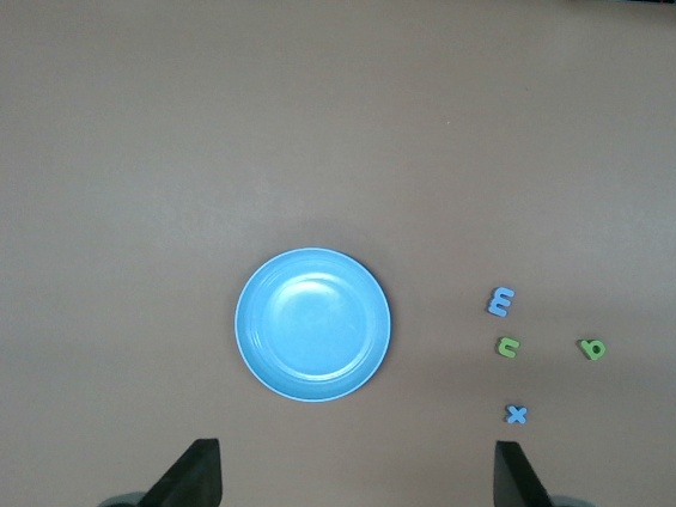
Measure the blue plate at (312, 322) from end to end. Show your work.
Real size: about 19.9 cm
Opposite edges: (258, 269), (367, 379)
Size in the image = sqrt((367 - 258)^2 + (379 - 269)^2) = 155 px
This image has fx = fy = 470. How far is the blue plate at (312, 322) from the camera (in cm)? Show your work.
Depth = focal length * real size / size in the image = 470 * 19.9 / 155 = 60.3 cm
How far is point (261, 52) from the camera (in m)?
0.59
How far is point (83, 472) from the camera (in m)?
0.63
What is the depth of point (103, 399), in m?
0.62
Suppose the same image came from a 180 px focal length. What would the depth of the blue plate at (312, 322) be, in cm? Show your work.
Depth = focal length * real size / size in the image = 180 * 19.9 / 155 = 23.1 cm
